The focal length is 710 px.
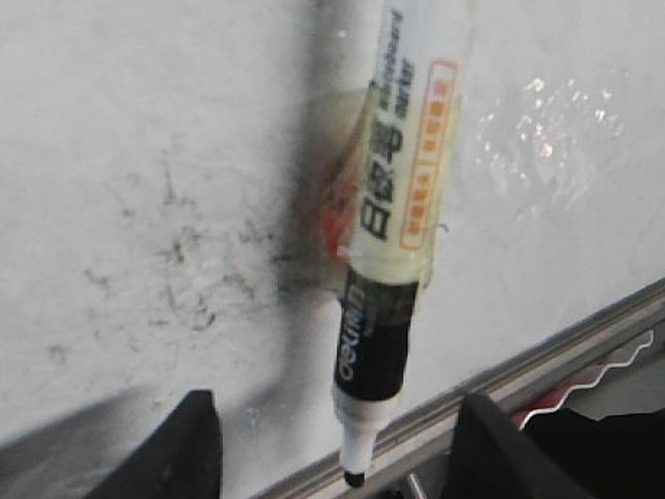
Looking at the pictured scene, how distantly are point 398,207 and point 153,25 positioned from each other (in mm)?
50

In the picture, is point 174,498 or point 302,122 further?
point 302,122

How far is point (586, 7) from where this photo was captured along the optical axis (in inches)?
6.87

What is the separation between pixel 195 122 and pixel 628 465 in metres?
1.077

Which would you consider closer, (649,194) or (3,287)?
(3,287)

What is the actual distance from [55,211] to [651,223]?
0.215m

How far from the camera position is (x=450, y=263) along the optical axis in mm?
187

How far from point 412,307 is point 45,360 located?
6.7 centimetres

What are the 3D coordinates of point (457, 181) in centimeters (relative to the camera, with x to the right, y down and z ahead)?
(3.1, -1.7, 17.4)

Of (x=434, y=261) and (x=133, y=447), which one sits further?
(x=434, y=261)

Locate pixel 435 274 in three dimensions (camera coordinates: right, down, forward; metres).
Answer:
(0.027, 0.006, 0.185)

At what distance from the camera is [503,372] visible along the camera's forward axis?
0.230 meters

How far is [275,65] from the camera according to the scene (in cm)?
12.6

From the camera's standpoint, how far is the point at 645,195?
9.64 inches

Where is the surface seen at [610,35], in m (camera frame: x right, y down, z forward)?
(0.073, -0.056, 0.187)

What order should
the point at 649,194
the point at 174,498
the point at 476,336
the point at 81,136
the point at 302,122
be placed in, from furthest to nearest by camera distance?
the point at 649,194
the point at 476,336
the point at 302,122
the point at 81,136
the point at 174,498

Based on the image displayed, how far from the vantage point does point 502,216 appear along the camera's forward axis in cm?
19.3

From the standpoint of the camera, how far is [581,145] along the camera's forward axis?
20.3 centimetres

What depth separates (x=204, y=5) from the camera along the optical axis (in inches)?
4.43

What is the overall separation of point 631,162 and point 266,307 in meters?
0.139

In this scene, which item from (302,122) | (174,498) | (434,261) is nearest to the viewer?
(174,498)

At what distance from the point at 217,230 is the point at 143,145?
2.4cm

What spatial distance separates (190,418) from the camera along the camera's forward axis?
0.100 metres
